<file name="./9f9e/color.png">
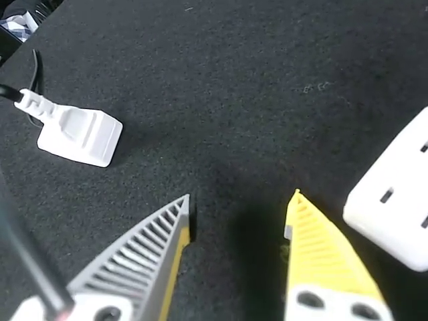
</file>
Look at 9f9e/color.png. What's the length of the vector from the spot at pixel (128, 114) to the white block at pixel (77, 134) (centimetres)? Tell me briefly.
Best guess: 4.3 centimetres.
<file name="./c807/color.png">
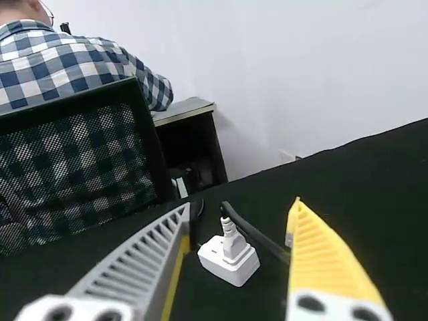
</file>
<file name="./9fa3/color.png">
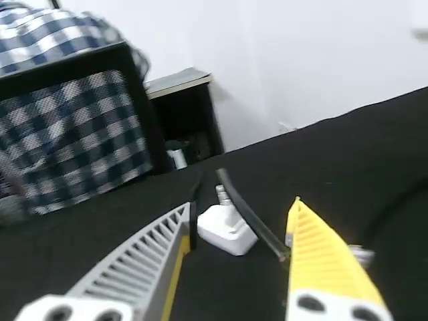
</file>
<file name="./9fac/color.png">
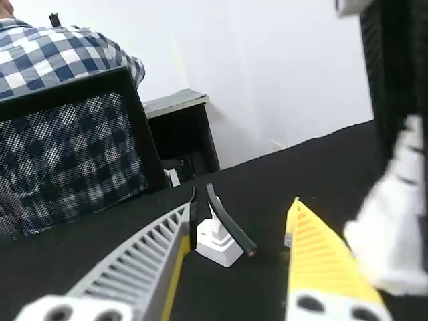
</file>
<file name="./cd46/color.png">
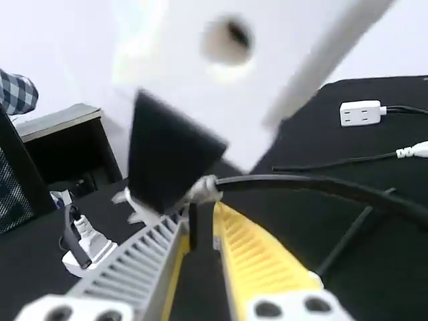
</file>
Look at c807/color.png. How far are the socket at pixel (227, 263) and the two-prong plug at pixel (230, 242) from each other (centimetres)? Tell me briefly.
Looks like 2.0 centimetres.
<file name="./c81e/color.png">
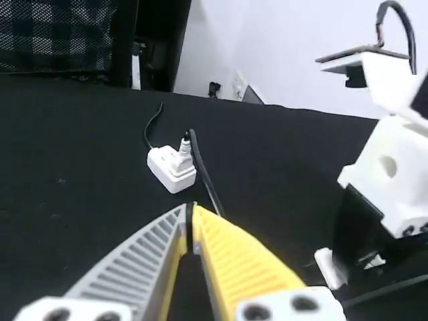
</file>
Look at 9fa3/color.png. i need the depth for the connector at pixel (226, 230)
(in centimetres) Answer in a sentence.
The connector at pixel (226, 230) sits about 22.7 centimetres away.
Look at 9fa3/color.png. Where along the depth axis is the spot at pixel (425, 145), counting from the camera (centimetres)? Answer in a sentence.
I'd say 30.8 centimetres.
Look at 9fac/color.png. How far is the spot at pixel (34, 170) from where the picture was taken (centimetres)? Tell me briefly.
53.2 centimetres.
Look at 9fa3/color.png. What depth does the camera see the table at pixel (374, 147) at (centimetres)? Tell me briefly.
About 33.0 centimetres from the camera.
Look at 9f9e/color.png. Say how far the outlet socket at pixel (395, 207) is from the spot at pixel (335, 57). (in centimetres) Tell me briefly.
8.8 centimetres
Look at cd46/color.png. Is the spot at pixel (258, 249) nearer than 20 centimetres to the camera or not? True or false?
True
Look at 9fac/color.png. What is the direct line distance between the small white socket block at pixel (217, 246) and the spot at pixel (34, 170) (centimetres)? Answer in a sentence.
It comes to 42.6 centimetres.
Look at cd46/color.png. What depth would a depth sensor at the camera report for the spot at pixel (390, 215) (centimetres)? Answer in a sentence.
The depth is 25.5 centimetres.
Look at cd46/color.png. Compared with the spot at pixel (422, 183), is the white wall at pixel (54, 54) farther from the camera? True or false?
True
